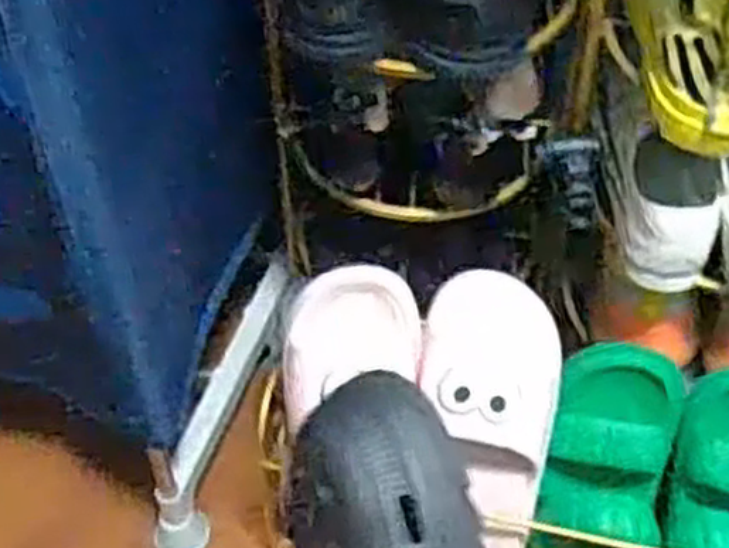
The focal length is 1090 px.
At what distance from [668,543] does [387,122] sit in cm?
40.2

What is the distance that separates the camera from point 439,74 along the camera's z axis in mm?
781

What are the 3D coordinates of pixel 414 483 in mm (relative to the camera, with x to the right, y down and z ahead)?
(20, 83, 439)

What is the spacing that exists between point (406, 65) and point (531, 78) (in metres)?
0.18

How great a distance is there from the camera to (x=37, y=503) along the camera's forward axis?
1084 millimetres

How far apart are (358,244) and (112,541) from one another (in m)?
0.35

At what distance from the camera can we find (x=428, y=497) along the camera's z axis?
1.440 ft

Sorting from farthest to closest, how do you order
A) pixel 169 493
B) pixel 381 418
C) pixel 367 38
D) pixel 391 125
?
pixel 169 493 → pixel 391 125 → pixel 367 38 → pixel 381 418

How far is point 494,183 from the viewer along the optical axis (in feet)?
2.78

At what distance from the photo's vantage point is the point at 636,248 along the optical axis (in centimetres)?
78.1

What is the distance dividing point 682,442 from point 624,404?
2.17 inches

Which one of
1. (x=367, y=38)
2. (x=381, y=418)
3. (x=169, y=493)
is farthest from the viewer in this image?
(x=169, y=493)

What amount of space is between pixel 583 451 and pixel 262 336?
344 mm

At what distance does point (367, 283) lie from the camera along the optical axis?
0.86m

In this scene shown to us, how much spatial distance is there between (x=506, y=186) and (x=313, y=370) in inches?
8.25

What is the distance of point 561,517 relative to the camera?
2.885 feet

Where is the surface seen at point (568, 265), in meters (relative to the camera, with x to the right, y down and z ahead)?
(0.180, -0.008, 0.954)

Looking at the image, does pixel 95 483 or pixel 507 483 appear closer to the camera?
pixel 507 483

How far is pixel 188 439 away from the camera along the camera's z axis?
38.76 inches

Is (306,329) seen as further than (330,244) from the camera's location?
No

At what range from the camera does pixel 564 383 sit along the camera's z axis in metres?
0.89

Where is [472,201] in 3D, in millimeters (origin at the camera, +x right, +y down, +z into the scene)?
(84, -56, 842)

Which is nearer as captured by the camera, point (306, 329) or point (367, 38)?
point (367, 38)
